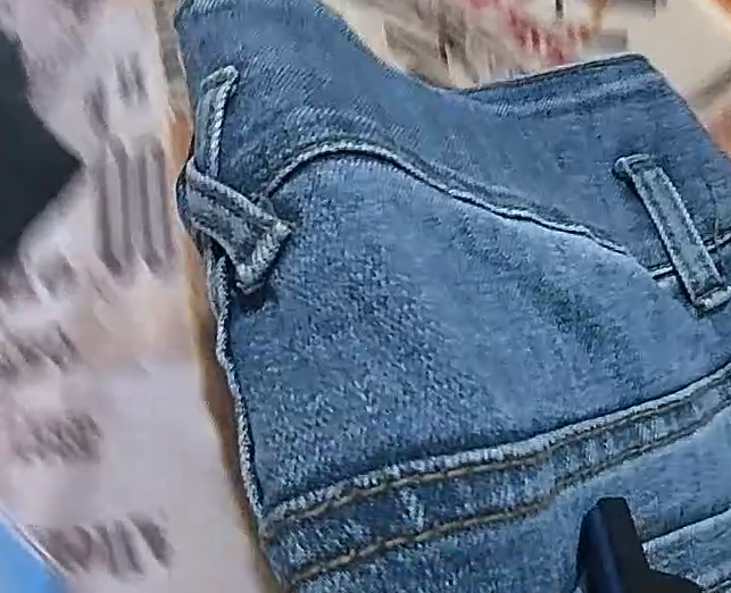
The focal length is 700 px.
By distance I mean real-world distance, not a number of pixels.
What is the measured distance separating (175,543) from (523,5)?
17.46 inches

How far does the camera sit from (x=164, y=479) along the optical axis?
0.211m

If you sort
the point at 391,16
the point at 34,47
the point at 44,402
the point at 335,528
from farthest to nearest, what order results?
the point at 34,47 > the point at 391,16 > the point at 44,402 > the point at 335,528

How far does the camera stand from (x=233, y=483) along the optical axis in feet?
0.711

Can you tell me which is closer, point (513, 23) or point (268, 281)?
point (268, 281)

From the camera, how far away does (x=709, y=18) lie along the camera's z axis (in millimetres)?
472

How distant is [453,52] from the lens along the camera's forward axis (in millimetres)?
407

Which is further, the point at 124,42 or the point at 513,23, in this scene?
the point at 513,23

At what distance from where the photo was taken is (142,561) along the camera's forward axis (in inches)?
7.49

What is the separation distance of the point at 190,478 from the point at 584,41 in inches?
16.21

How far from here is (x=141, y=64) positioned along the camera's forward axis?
31.6cm

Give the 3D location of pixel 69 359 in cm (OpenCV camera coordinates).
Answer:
(-10.2, 2.0, 22.4)

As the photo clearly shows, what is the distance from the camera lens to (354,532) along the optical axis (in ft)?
0.293

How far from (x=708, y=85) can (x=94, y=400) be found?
1.434 feet

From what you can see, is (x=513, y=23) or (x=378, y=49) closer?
(x=378, y=49)

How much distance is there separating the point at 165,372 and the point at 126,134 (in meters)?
0.104

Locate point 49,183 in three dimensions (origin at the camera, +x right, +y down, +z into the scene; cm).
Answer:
(-12.2, -4.4, 24.6)

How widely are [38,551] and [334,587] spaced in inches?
5.42

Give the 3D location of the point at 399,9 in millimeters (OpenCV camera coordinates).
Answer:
(15, -177, 406)

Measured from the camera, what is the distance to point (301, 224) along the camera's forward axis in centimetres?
11.3

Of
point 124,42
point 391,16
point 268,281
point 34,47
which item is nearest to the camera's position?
point 268,281

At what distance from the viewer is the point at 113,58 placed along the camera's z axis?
331 mm

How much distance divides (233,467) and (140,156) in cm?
13.1
